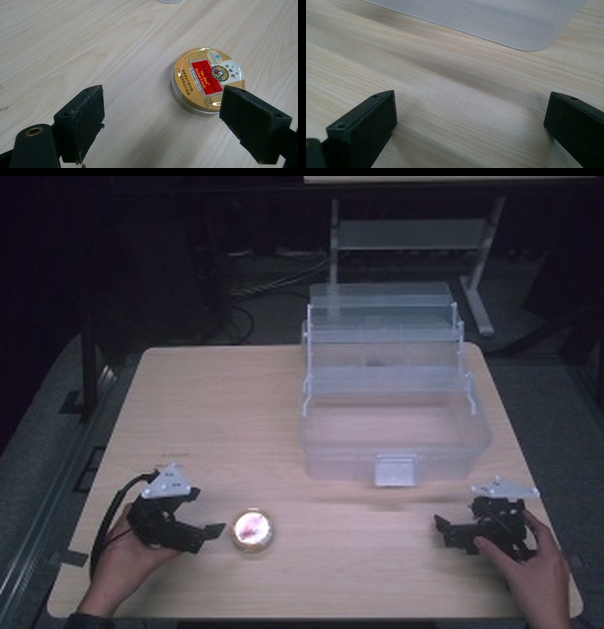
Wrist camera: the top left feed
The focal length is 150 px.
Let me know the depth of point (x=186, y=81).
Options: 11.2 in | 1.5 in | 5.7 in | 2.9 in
5.7 in
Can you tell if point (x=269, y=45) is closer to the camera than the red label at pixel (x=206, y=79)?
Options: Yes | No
No
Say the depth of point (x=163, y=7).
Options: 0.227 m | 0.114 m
0.227 m
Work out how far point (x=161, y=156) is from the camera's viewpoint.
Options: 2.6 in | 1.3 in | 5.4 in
5.4 in
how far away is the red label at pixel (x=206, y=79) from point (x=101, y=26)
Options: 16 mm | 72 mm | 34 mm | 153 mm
153 mm
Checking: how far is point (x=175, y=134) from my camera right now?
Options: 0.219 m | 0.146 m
0.146 m
